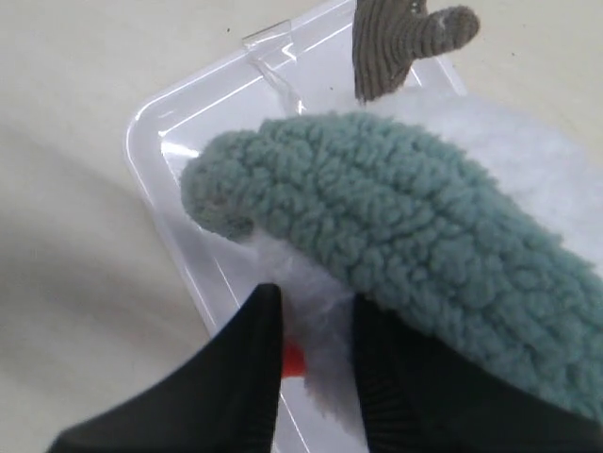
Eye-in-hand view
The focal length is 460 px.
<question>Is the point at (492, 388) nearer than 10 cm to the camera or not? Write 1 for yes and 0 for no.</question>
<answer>1</answer>
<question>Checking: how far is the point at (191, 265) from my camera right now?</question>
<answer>28.1 cm.</answer>
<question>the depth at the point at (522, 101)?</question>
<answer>About 28.9 cm.</answer>
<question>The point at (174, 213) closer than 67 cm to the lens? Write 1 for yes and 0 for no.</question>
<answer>1</answer>
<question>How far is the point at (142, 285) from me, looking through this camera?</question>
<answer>Approximately 28.5 cm.</answer>
